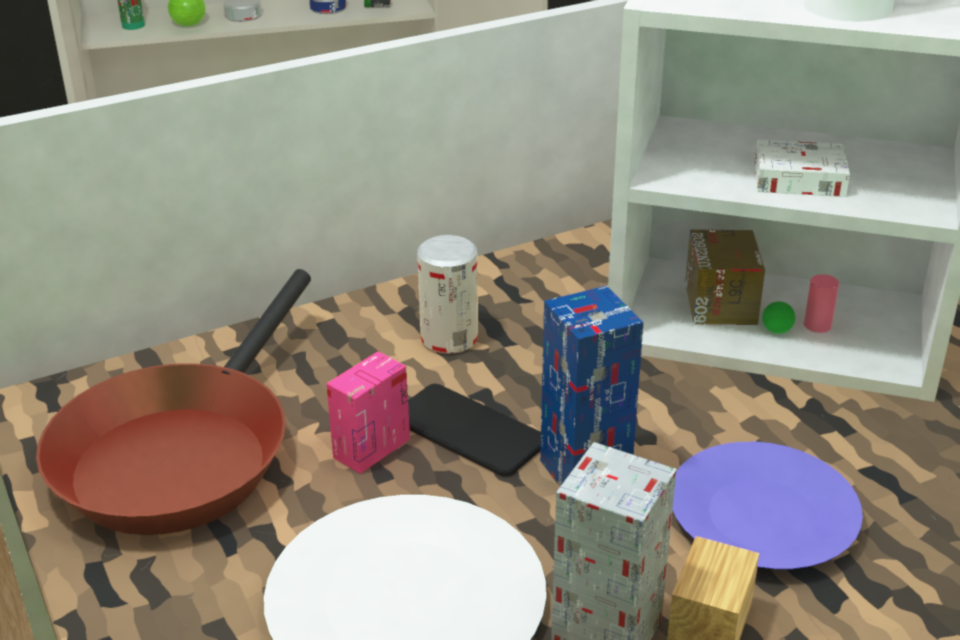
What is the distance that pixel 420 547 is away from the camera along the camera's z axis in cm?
116.8

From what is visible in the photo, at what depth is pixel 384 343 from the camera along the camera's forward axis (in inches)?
57.25

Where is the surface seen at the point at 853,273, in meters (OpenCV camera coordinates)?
(0.446, -0.056, 1.513)

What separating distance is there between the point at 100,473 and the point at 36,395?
0.171 meters

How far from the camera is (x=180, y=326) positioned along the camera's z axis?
1511mm

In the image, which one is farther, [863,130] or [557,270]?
[557,270]

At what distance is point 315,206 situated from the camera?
151.9 cm

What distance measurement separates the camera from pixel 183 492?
4.050ft

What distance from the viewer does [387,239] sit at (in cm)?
159.4

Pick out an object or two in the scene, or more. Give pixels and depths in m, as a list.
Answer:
- ball [778, 317]: 1.413 m

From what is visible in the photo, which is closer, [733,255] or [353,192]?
[733,255]

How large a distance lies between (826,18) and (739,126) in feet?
0.863

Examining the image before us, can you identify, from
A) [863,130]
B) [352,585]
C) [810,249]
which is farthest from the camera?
[810,249]

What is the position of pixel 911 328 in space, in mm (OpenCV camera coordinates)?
(492, 10, 1443)

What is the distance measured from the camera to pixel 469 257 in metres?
1.378

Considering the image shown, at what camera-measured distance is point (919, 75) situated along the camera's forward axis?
1366 mm

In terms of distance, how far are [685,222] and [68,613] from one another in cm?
83.7

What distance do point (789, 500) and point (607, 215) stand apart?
63.4 centimetres
